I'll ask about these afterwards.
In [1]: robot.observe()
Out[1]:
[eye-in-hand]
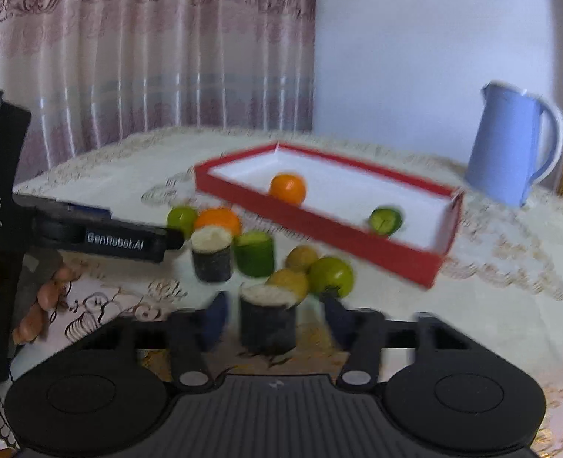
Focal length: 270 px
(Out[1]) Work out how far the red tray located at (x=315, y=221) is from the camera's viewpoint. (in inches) About 10.1 in.
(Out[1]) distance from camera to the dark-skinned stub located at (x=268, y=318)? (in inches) About 5.4 in.
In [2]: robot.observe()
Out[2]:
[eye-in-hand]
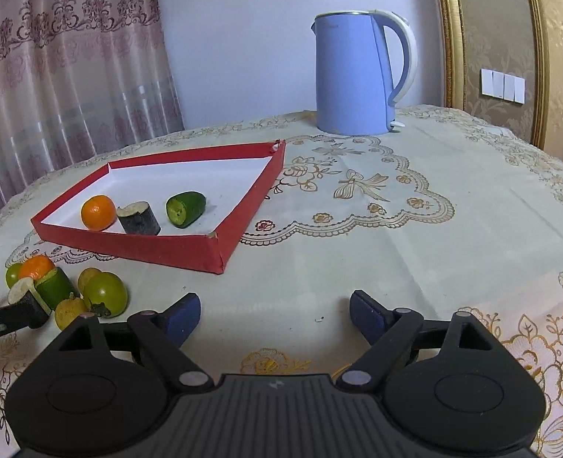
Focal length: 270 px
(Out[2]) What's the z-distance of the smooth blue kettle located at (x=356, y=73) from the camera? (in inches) About 15.8 in.
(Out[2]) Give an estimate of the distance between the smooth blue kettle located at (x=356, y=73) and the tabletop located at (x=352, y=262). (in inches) About 14.1 in.
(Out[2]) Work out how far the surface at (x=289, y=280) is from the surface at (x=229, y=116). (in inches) About 46.0 in.
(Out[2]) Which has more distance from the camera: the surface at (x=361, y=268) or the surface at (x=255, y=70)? The surface at (x=255, y=70).
